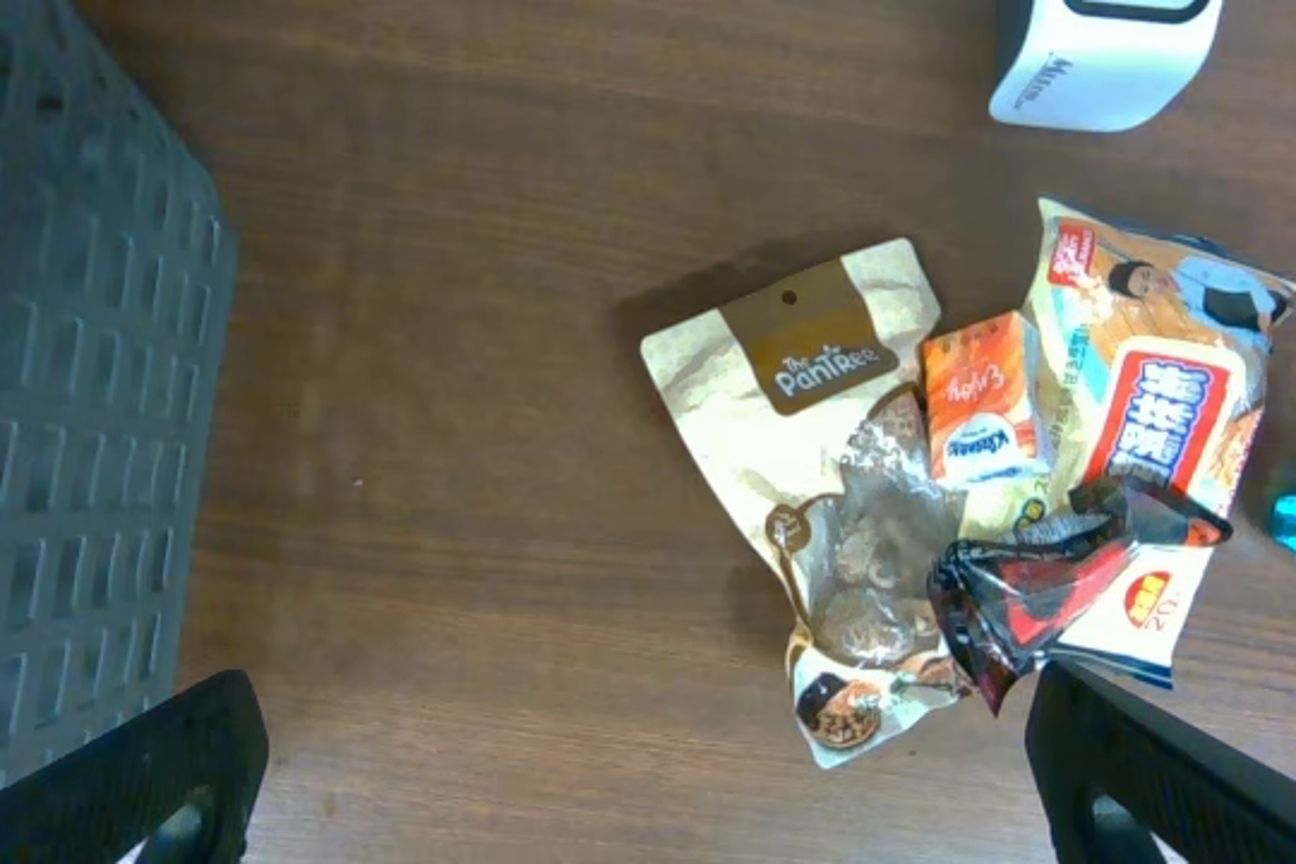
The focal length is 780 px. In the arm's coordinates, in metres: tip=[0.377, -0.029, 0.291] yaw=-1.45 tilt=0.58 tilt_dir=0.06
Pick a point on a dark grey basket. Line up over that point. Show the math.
Dark grey basket: at (56, 236)
Spot straight below the gripper: (625, 574)
Offset right in the picture ~ -0.189 m
Offset up in the picture ~ 0.115 m
Picture right, in the arm's axes = (cos(yaw), sin(yaw)) = (cos(-1.45), sin(-1.45)) = (0.121, -0.993)
Picture up, in the arm's axes = (-sin(yaw), cos(yaw)) = (0.993, 0.121)
Move = offset right * picture right + offset up * picture up = -0.189 * (0.121, -0.993) + 0.115 * (0.993, 0.121) = (0.091, 0.202) m
Target = tip + move = (0.377, -0.029) + (0.091, 0.202) = (0.468, 0.173) m
Length of the move = sqrt(0.091**2 + 0.202**2) = 0.222 m
Lined up already (within 0.02 m)? 0.222 >= 0.02, so no
